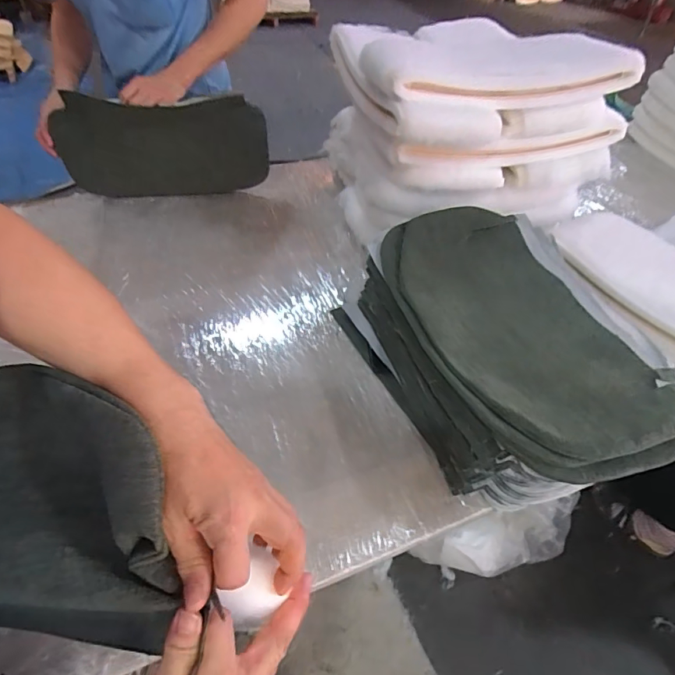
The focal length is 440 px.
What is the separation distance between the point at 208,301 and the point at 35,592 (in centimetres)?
59.2

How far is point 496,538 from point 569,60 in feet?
3.442

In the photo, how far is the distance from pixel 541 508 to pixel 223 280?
3.192ft

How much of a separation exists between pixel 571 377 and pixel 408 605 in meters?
0.900

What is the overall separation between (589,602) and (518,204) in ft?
3.567

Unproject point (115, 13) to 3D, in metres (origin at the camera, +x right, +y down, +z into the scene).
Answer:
(-0.455, -0.665, 0.895)

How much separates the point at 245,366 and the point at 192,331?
12.9 cm

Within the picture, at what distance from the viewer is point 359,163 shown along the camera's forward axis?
3.081ft

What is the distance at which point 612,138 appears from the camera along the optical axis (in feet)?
2.719

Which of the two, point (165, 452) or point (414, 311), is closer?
point (165, 452)

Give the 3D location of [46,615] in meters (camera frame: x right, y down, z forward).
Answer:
(-0.231, 0.220, 0.350)

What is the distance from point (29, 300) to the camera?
0.337 metres

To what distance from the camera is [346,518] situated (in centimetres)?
58.4

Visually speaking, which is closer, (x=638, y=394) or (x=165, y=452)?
(x=165, y=452)

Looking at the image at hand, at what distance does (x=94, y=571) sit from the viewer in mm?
326

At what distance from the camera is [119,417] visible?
315 millimetres

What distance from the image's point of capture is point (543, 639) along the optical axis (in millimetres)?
1153

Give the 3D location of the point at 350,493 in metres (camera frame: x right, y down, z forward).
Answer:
(0.017, 0.212, 0.602)

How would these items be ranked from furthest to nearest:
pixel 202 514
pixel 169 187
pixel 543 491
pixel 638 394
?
pixel 169 187 > pixel 543 491 > pixel 638 394 > pixel 202 514

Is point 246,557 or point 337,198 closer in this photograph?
point 246,557

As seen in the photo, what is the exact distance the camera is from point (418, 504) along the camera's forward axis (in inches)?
24.02

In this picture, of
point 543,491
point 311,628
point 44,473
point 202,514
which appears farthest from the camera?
point 311,628

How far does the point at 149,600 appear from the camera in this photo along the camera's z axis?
0.322 m
